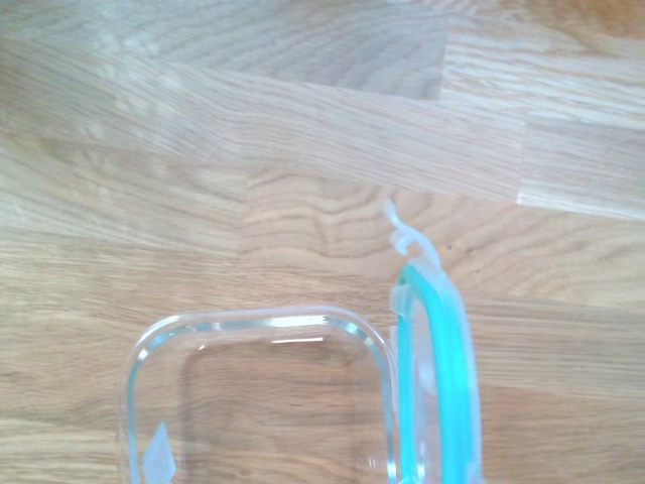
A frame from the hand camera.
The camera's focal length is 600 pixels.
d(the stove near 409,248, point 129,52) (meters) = Stove not visible
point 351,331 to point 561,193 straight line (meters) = 0.14
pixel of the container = 257,397
